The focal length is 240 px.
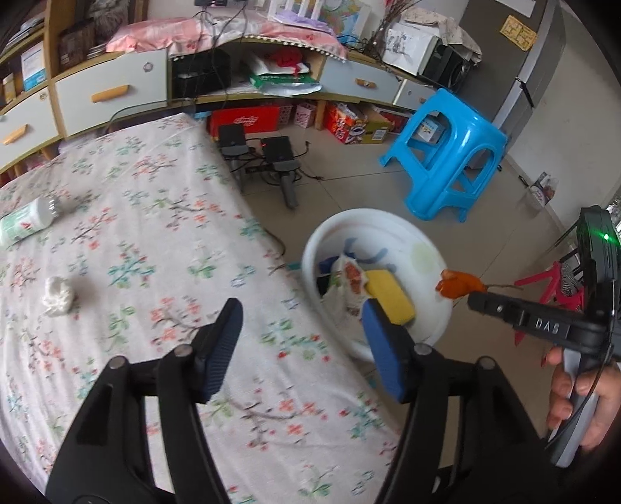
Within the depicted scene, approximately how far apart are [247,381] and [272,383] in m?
0.018

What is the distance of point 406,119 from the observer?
1.200 meters

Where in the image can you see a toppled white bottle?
(27, 221)

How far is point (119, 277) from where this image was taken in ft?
0.534

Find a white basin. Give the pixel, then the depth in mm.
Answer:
(392, 221), 301 mm

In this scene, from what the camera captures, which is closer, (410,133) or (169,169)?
(169,169)

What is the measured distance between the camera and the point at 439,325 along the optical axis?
0.225 m

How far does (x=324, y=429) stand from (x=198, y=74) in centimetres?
84.7

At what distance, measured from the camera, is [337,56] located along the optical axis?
67.0 cm

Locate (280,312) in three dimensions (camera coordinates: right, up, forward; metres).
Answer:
(-0.017, -0.055, 0.185)

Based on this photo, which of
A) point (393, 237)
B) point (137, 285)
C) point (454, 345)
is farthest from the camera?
point (454, 345)

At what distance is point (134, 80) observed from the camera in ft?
1.417

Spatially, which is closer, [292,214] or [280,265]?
[280,265]

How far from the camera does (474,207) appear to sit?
3.452 ft

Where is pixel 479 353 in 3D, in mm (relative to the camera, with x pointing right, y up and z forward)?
(575, -357, 553)

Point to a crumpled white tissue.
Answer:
(58, 297)

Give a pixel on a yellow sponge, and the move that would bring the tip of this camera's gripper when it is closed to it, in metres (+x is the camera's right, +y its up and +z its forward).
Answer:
[388,297], offset (0.116, -0.036, 0.169)

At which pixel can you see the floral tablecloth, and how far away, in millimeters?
[155, 240], 192 millimeters

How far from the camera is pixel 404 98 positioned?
100.4 cm

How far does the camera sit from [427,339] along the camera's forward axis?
0.213 metres

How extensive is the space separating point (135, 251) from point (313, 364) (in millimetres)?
183

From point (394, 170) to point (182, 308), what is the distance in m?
1.055
